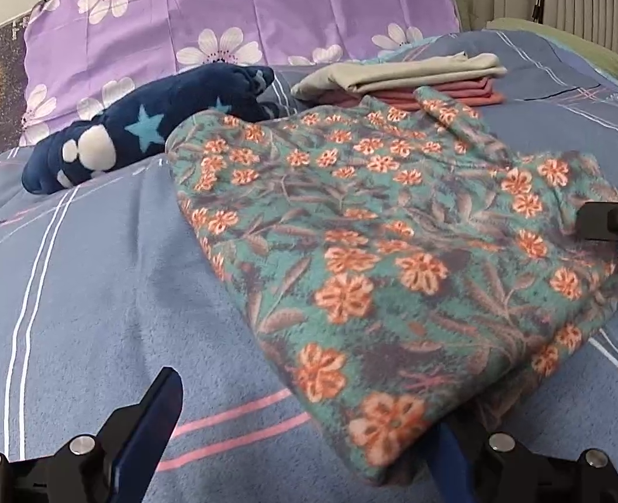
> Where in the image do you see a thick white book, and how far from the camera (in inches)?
I don't see any thick white book in this image.
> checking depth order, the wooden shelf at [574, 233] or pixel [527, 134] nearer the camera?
This photo doesn't show any wooden shelf.
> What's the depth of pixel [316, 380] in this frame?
~4.2 in
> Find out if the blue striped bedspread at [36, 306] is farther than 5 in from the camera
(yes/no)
yes
